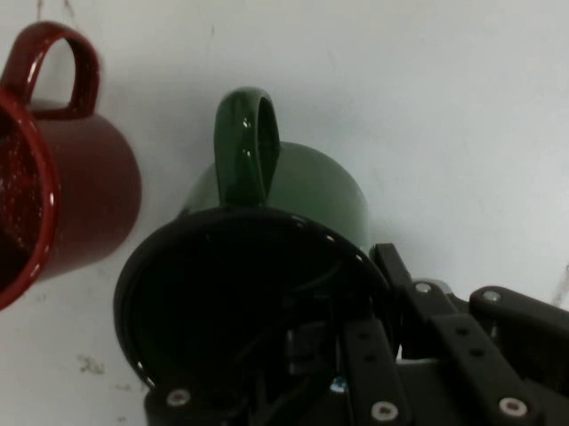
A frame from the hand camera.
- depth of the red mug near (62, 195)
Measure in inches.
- The depth is 7.8 in.
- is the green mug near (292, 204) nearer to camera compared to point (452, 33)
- Yes
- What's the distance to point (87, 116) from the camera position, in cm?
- 24.7 cm.
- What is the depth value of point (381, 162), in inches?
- Its depth is about 9.6 in.
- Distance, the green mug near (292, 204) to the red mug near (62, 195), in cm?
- My estimate is 9.4 cm.
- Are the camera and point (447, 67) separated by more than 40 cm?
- No
